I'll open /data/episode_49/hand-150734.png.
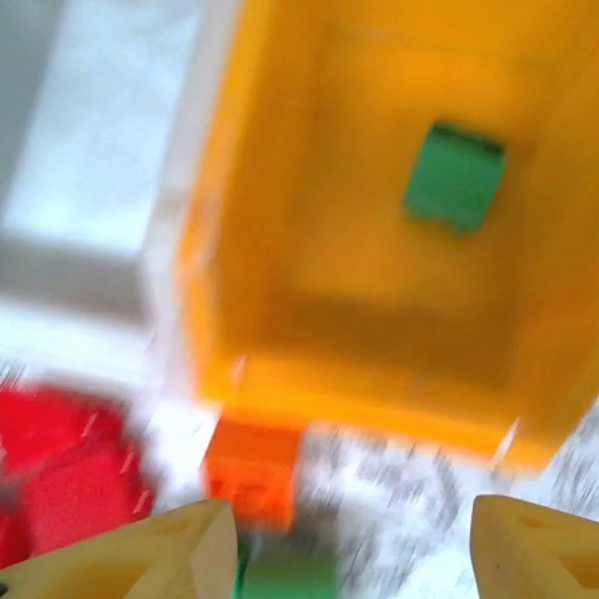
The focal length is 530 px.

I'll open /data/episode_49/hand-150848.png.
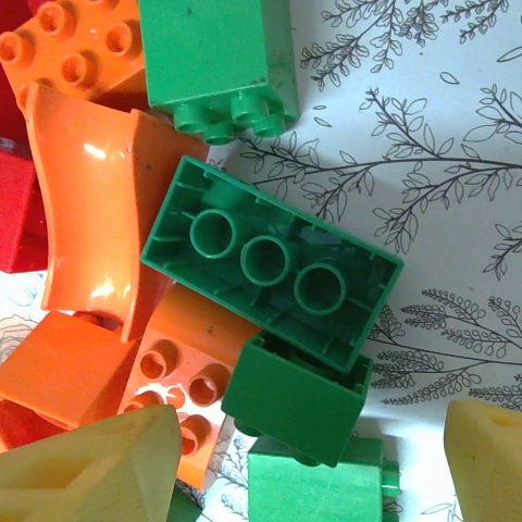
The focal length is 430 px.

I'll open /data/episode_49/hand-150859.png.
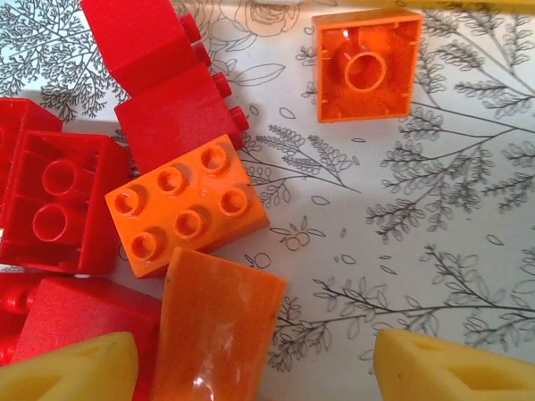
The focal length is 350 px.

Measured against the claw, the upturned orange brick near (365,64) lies right.
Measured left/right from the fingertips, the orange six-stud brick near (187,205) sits 2.2 centimetres to the left.
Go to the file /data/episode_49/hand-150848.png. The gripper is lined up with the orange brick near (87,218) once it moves 6.2 centimetres to the left and 3.3 centimetres up.
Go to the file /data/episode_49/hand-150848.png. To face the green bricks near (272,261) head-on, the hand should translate 1.1 centimetres to the left and 2.1 centimetres up.
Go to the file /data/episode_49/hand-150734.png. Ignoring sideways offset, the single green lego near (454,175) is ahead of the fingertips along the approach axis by 11.9 centimetres.
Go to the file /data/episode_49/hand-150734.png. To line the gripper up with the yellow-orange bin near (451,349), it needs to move 4.1 centimetres to the right.
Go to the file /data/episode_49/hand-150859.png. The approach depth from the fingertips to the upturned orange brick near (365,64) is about 5.6 centimetres.
